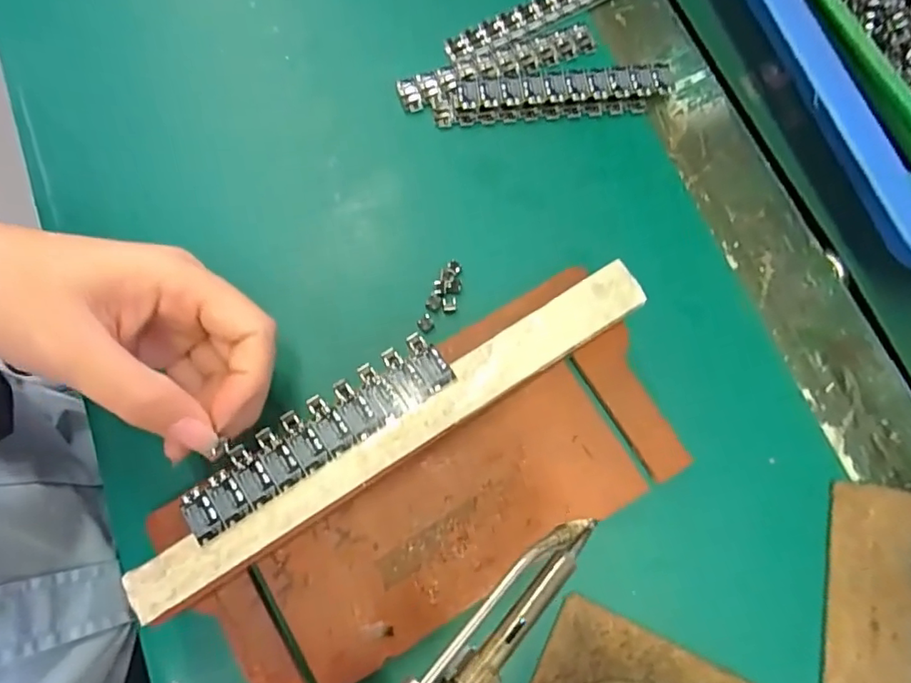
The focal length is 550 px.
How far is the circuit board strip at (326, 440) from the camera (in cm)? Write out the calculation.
Opposite edges: (184, 517), (437, 351)
True size ≈ 11.1 cm
Apparent size = √((437 - 184)² + (517 - 351)²) = 303 px
Distance = focal length · true size / apparent size = 550 · 11.1 / 303 = 20.1 cm
